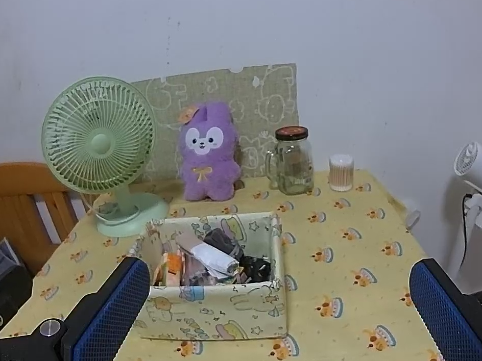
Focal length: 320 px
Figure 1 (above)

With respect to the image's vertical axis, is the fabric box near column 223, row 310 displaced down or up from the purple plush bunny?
down
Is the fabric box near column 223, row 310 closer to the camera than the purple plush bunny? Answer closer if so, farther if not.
closer
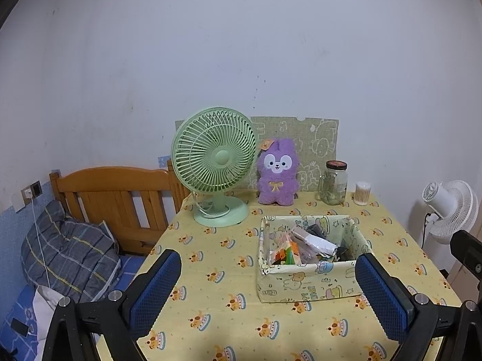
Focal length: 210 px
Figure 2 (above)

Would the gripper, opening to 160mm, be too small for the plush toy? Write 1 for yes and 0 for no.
0
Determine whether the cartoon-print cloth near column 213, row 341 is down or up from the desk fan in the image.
down
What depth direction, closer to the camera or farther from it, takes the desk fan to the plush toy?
farther
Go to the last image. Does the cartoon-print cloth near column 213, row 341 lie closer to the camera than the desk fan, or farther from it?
closer
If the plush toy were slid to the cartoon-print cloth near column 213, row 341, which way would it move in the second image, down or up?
down
